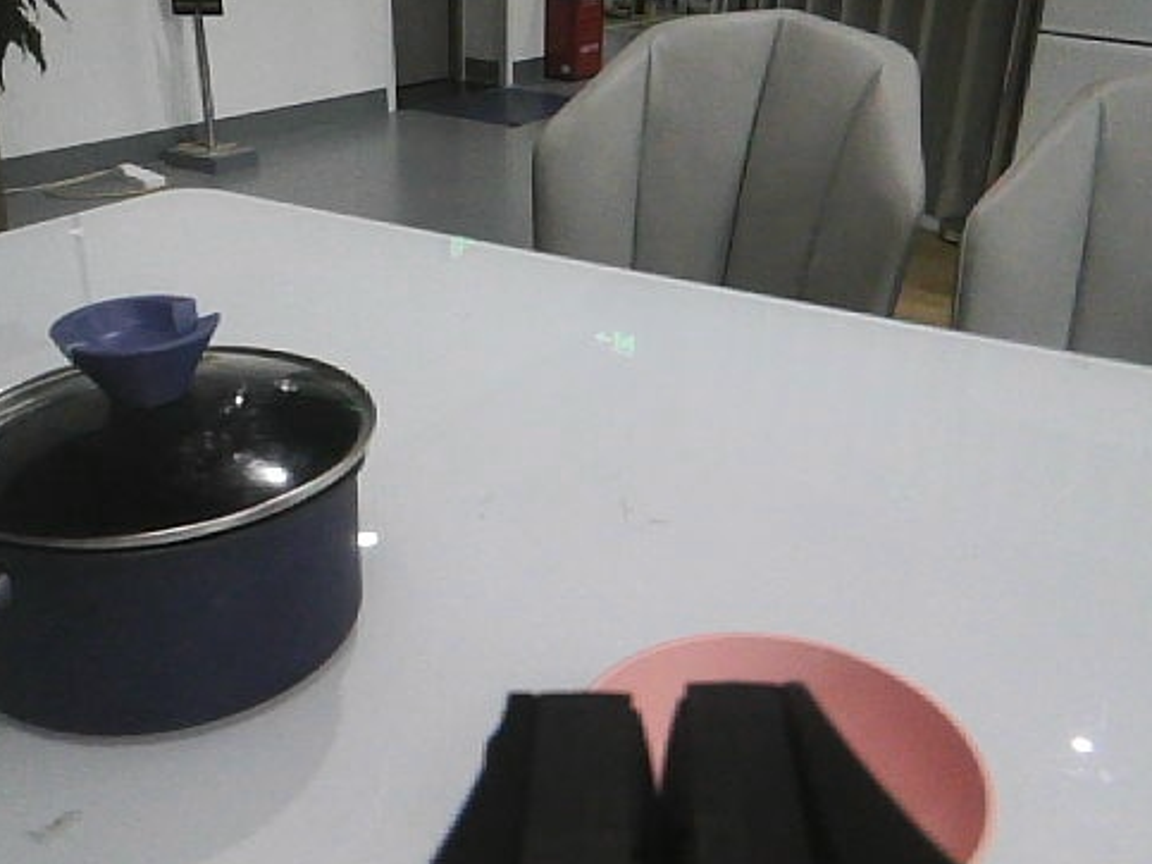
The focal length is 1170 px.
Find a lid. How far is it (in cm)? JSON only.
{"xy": [285, 414], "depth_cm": 50.9}
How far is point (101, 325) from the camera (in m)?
0.453
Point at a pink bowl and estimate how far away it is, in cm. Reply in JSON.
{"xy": [914, 748], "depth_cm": 39.6}
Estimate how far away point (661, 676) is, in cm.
41.7
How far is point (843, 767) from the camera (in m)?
0.099
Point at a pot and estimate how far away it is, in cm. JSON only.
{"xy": [137, 519], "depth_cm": 41.1}
